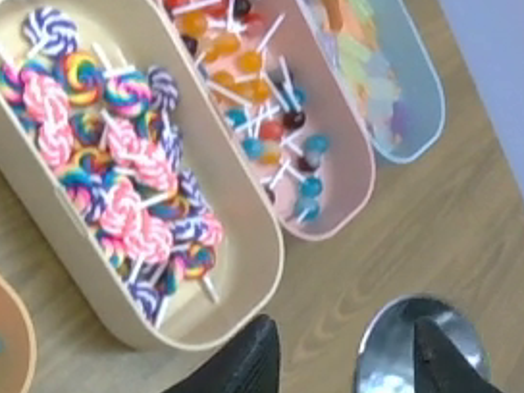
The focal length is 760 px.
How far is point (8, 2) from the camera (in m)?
0.342
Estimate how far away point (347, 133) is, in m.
0.489
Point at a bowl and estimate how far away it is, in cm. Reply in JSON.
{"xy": [118, 18], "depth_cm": 38.8}
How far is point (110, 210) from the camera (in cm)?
36.6
